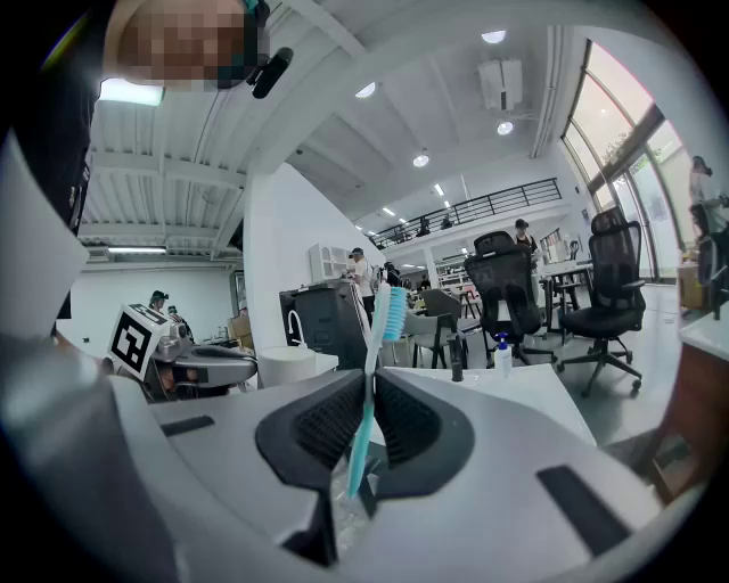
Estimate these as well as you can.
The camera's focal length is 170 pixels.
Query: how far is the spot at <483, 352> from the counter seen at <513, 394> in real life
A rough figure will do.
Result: 1.6 metres
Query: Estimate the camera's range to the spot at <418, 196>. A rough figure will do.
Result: Looks like 6.3 metres.
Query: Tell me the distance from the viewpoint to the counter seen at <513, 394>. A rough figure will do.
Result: The camera is 0.4 metres from the counter seen at <513, 394>.
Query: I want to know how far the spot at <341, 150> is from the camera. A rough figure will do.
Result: Estimated at 4.9 metres.
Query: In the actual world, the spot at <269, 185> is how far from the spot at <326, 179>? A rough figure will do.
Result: I get 5.5 metres.
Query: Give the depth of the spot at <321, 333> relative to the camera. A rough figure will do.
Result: That's 1.5 metres.
